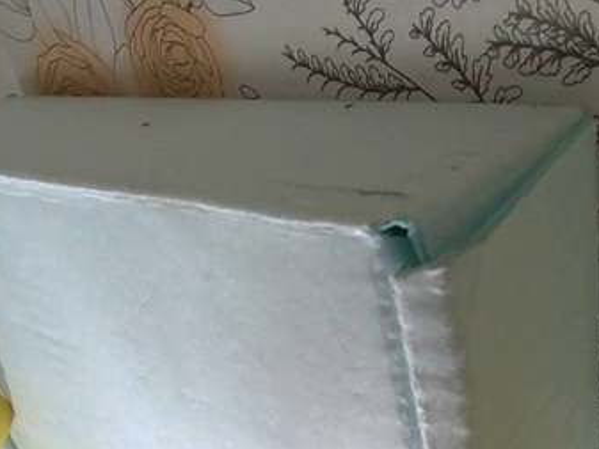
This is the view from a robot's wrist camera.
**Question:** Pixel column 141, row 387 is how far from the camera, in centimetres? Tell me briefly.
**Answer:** The camera is separated from pixel column 141, row 387 by 11.6 centimetres.

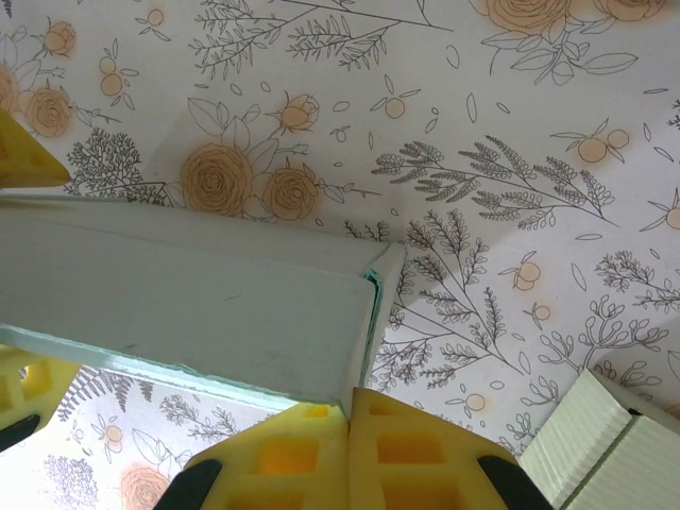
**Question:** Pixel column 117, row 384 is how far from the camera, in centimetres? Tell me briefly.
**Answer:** The camera is separated from pixel column 117, row 384 by 24.3 centimetres.

